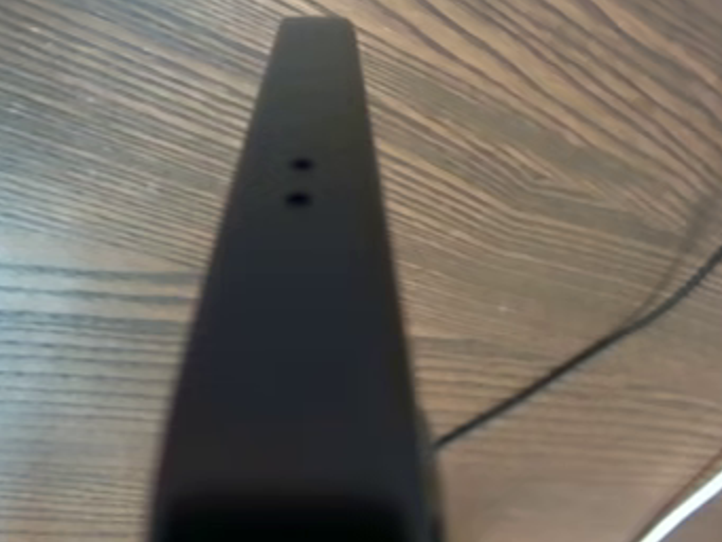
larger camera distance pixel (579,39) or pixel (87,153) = Pixel (579,39).
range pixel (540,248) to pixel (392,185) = 9.7cm.
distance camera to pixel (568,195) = 34.5cm.
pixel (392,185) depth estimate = 30.0cm.
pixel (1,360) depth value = 26.5cm.
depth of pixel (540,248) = 35.6cm.
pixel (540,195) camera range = 33.7cm.
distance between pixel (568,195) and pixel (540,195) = 1.6cm.
